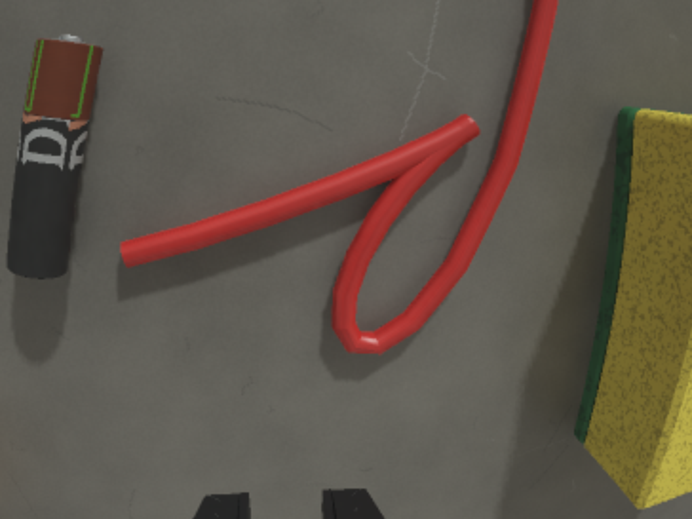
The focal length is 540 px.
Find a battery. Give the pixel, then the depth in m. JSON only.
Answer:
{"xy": [50, 154], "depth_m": 0.095}

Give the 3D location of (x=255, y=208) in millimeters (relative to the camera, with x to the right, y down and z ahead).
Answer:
(-19, -11, 117)

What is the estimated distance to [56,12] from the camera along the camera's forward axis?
0.10 metres

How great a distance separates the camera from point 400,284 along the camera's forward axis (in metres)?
0.14

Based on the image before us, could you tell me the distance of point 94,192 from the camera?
0.11 meters

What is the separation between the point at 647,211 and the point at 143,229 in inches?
4.91

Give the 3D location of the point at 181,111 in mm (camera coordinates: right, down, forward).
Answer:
(-35, -33, 112)

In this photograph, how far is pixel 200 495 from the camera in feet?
0.47

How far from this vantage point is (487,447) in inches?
6.29

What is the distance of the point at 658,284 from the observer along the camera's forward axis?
0.12 meters

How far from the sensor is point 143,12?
10.3 cm

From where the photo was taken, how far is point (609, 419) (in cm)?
14.7
